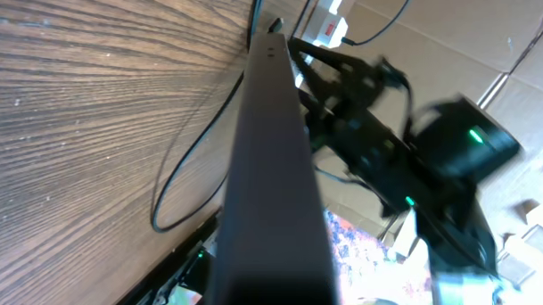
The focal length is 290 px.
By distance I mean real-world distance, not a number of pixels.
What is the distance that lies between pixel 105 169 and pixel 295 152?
186 mm

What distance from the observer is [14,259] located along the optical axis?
6.74 inches

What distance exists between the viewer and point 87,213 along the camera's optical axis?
212 millimetres

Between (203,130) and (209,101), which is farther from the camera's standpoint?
(203,130)

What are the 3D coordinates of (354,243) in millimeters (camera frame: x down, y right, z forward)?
(320, 290, 1020)

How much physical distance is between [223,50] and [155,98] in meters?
0.088

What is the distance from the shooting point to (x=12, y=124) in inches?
5.00

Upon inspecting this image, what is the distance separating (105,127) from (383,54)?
0.835 meters

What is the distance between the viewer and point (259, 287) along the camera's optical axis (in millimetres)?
41

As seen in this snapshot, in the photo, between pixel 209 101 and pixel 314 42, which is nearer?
pixel 209 101

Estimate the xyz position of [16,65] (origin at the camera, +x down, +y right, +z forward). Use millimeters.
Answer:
(-36, -105, 116)

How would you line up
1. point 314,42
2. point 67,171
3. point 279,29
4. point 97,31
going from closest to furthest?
point 97,31
point 67,171
point 279,29
point 314,42

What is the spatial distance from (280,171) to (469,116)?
25.8 centimetres

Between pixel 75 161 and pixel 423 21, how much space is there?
0.901 meters

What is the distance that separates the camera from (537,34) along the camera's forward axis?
73.1 centimetres

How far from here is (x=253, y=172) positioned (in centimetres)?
6.0

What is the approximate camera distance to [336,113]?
0.933ft

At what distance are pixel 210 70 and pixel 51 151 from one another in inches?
5.92

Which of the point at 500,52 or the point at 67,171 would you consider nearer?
the point at 67,171

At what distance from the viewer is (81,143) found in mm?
170

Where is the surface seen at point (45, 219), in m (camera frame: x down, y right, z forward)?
(0.042, -0.140, 0.176)

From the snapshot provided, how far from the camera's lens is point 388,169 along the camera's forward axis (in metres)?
0.285

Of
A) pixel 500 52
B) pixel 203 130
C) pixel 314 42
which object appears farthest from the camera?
pixel 500 52
